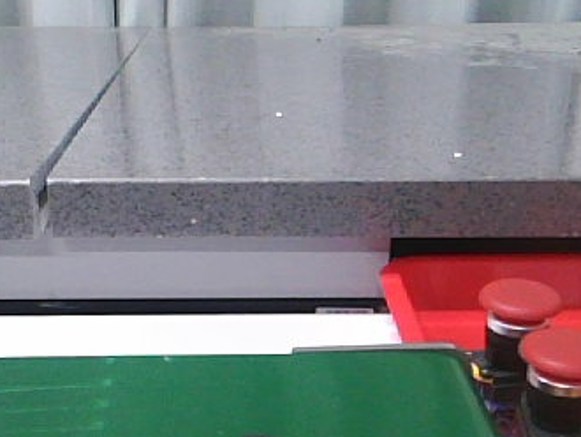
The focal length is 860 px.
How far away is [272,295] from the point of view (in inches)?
22.60

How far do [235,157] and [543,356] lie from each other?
0.855 feet

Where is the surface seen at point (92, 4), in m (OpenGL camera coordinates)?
(-0.248, 0.266, -1.089)

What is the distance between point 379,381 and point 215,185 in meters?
0.202

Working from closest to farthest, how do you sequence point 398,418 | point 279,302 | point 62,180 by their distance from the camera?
1. point 398,418
2. point 62,180
3. point 279,302

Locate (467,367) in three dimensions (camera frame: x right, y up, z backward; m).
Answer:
(0.076, -0.065, -0.380)

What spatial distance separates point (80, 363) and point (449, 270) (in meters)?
0.273

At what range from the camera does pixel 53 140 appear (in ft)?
1.978

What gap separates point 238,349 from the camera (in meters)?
0.524

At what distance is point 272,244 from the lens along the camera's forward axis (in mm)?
555

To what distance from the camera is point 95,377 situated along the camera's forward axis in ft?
1.187

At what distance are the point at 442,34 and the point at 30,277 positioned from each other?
2.123 ft

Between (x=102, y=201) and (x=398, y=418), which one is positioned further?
(x=102, y=201)

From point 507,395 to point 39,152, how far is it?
13.27 inches

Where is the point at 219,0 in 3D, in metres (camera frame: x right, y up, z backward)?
(-0.092, 0.278, -1.130)

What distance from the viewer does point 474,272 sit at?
564 millimetres

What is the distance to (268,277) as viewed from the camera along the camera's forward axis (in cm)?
56.7

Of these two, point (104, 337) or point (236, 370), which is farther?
point (104, 337)

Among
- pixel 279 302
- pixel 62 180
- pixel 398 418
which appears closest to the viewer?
pixel 398 418

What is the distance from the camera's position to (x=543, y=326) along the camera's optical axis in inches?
16.39

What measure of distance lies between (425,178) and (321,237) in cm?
7.2

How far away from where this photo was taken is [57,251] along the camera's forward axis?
548mm

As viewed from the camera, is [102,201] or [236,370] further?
[102,201]
